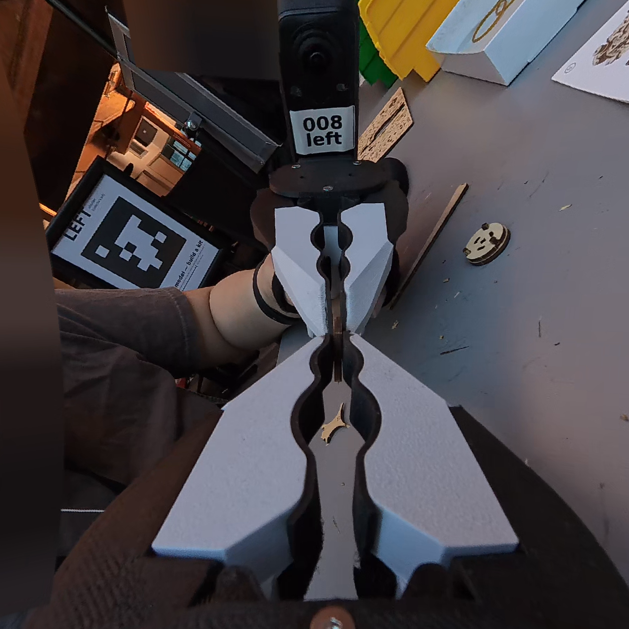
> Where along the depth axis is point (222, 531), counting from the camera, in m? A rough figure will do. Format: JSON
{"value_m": 0.06}
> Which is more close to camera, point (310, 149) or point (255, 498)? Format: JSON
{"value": "point (255, 498)"}
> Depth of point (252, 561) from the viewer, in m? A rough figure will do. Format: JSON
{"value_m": 0.06}
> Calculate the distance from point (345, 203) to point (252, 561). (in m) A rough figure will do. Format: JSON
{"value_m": 0.21}
